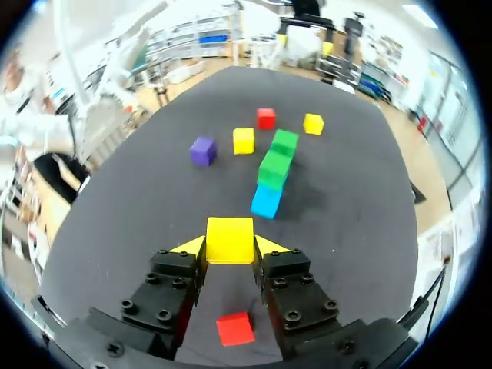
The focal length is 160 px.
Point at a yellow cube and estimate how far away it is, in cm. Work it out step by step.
Location: (229, 241)
Edge pixels: (206, 241), (254, 241)
Size in the image = 254 - 206 = 48 px
Actual size ~ 3.1 cm
Distance = focal length * actual size / size in the image = 160 * 3.1 / 48 = 10.3 cm
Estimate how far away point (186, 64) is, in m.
2.805
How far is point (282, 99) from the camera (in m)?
0.384
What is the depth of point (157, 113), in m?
0.377
